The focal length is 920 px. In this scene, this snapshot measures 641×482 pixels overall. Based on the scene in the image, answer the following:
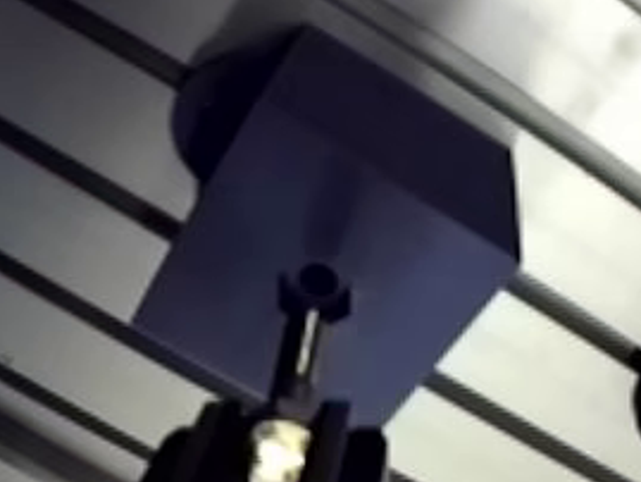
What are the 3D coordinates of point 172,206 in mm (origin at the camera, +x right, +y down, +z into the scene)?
(-50, -12, 305)

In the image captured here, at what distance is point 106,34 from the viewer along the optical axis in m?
0.286

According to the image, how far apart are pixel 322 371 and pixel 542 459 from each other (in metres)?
0.133

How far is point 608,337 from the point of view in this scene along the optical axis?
1.024 ft

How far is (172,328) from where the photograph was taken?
0.794 feet

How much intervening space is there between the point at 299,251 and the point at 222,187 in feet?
0.081

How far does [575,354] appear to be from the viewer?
1.014ft

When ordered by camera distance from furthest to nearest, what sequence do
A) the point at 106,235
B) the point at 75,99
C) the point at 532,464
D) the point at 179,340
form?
the point at 532,464 > the point at 106,235 > the point at 75,99 > the point at 179,340

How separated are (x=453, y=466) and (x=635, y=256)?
111 millimetres

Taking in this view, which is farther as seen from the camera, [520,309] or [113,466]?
[113,466]

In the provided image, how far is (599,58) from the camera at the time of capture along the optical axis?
25.9 cm

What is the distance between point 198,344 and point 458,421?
0.416 feet

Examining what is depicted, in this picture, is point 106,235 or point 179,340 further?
point 106,235

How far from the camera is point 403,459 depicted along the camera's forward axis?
34.2 centimetres

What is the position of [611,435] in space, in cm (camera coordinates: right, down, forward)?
(10.8, 7.2, 32.3)

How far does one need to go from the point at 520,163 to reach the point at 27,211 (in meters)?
0.171

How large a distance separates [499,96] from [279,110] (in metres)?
0.094

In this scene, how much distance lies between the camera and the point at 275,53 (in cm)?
27.1

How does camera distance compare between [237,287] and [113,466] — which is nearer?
[237,287]

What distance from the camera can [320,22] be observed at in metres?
0.268

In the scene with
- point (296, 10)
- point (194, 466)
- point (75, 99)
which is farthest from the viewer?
point (75, 99)

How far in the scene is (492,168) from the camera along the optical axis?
0.255 metres

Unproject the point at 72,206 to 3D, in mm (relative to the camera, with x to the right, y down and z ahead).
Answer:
(-87, -13, 311)
